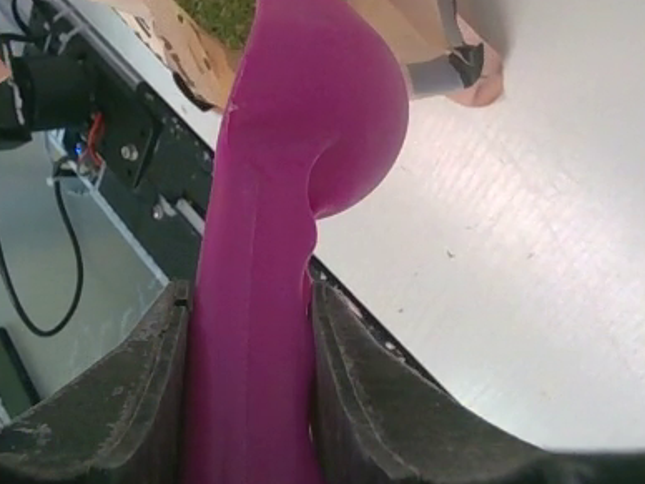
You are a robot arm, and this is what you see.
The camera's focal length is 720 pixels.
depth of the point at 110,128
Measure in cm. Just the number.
58.5
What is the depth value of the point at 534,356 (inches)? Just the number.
15.4
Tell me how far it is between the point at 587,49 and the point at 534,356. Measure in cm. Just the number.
15.9
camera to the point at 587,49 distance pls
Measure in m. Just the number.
0.339
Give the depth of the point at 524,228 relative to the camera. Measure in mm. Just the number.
379
